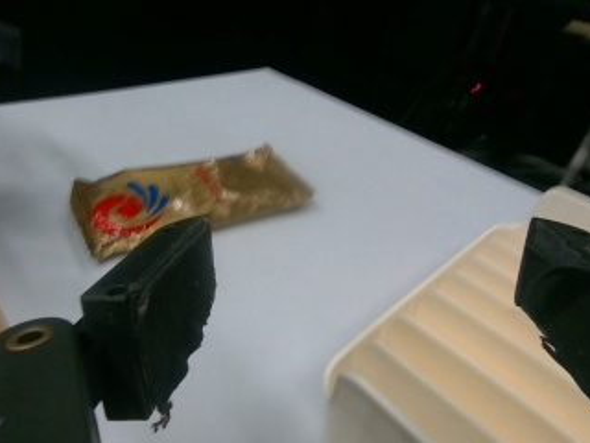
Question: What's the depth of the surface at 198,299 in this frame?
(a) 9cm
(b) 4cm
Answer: a

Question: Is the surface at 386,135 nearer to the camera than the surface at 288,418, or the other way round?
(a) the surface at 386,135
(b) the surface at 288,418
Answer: b

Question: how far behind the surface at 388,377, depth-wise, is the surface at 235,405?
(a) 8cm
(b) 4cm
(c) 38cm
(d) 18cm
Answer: b

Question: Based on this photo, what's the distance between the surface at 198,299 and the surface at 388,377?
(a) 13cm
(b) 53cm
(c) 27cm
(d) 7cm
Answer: a

